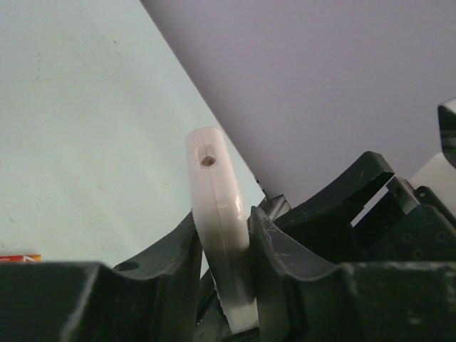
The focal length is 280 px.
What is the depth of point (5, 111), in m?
0.353
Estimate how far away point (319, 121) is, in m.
0.669
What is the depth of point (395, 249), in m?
0.152
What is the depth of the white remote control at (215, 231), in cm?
10.3
